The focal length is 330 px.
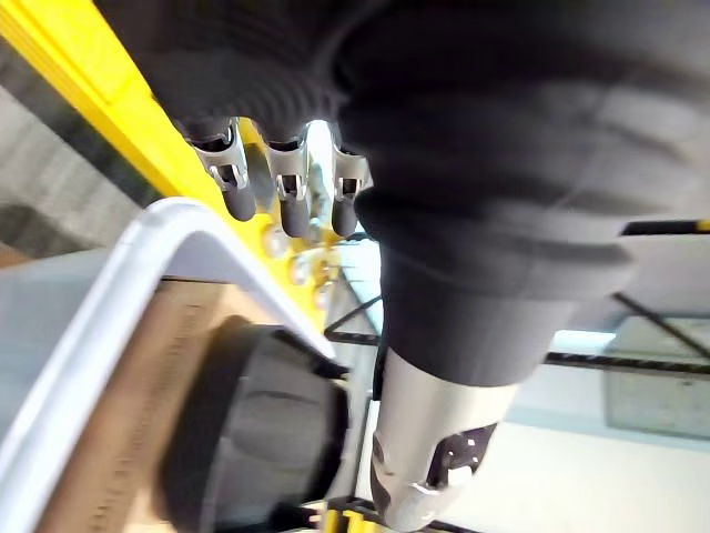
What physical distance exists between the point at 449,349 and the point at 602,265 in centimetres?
3.9

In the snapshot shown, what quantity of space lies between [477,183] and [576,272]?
2.9 centimetres

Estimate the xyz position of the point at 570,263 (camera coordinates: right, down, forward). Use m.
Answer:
(0.042, -0.003, 0.068)

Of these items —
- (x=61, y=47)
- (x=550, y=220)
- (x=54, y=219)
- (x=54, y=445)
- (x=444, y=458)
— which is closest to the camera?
(x=550, y=220)

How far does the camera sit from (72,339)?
17.1 centimetres

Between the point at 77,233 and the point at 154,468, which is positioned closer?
the point at 154,468

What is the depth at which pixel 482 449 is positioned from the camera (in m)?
0.116

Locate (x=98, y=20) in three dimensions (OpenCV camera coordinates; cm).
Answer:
(-36.7, -35.5, 45.9)

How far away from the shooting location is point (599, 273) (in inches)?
2.77

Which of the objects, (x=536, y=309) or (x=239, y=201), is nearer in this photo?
(x=536, y=309)

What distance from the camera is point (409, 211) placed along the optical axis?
0.071 m

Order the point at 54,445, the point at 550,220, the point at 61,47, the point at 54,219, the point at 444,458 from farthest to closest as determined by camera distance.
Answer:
the point at 54,219 > the point at 61,47 > the point at 54,445 > the point at 444,458 > the point at 550,220

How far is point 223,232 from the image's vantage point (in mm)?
297

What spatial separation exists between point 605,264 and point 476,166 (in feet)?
0.120

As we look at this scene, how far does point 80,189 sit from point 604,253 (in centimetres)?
85.9

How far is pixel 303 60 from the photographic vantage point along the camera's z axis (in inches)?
2.55

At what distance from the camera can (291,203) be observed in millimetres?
180

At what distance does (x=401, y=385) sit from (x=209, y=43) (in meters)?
0.099

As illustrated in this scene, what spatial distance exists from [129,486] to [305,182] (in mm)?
173

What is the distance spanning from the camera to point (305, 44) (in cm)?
6.1

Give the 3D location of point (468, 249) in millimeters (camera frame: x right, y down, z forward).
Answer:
(21, -6, 68)

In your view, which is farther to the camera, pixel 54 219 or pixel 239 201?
pixel 54 219

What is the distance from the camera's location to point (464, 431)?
10.6 centimetres
